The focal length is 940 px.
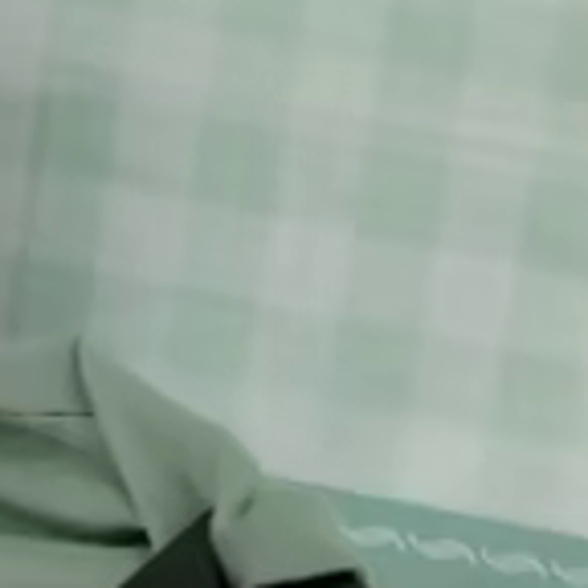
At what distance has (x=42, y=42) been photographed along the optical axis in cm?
45.3

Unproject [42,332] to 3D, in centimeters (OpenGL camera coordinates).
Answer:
(-12.3, -1.9, -45.0)

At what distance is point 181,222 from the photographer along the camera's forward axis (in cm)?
45.7

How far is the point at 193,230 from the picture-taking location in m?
0.46

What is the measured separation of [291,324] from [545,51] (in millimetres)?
179

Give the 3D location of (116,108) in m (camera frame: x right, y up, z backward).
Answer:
(-0.086, 0.090, -0.455)

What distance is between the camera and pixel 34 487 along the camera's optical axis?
0.41 metres

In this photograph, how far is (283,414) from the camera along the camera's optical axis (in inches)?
18.04

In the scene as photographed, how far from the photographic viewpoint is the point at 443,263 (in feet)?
1.53

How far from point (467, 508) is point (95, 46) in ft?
0.95

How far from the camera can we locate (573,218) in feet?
1.54

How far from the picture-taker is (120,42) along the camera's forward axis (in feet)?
1.50

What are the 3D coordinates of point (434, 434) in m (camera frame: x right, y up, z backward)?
(0.069, -0.070, -0.464)

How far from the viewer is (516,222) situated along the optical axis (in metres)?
0.47

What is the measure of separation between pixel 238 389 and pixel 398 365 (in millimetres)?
79

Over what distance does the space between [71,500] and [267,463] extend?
99mm

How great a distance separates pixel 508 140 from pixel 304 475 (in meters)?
0.19

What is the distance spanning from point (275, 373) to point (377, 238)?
0.08 metres
